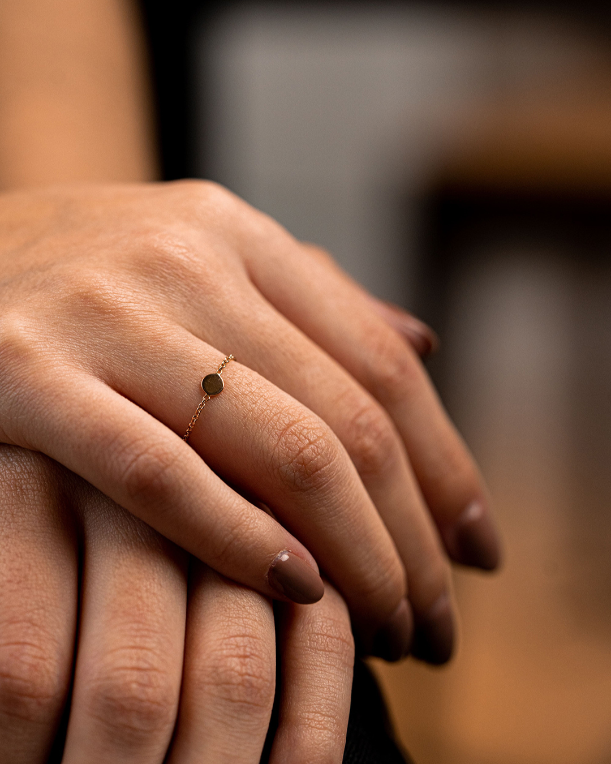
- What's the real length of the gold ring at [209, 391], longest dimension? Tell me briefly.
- I'd put the gold ring at [209, 391] at 0.016 m.
